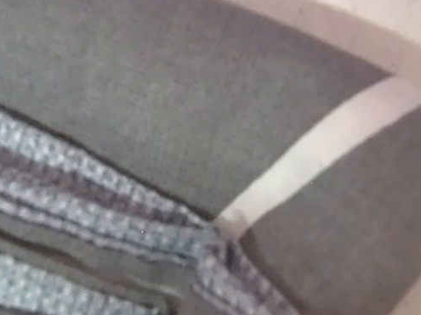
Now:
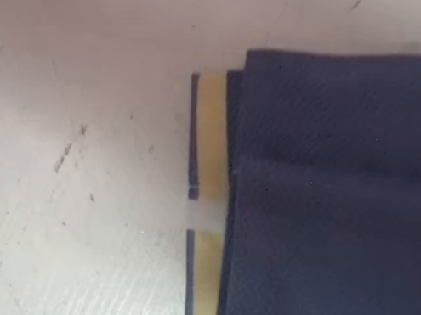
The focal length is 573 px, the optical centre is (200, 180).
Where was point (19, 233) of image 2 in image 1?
out of view
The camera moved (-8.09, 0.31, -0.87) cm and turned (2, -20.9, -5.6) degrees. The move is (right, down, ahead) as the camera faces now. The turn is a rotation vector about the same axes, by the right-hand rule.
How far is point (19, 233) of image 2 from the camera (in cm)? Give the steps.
Same point in image 1: out of view, so can't triangulate
Depth ≈ 19.8 cm
